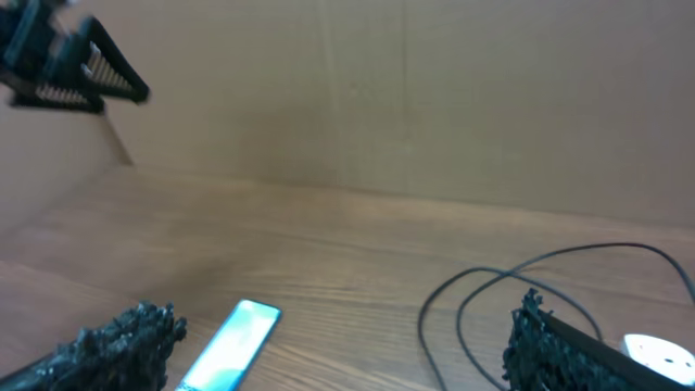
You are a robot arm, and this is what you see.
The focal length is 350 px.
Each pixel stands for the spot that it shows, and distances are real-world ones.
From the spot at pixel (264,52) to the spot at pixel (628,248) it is 71.8 centimeters.
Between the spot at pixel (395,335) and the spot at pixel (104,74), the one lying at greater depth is the spot at pixel (395,335).
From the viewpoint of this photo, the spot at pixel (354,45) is 61.2 centimeters away.
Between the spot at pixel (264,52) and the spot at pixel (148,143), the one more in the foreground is the spot at pixel (264,52).
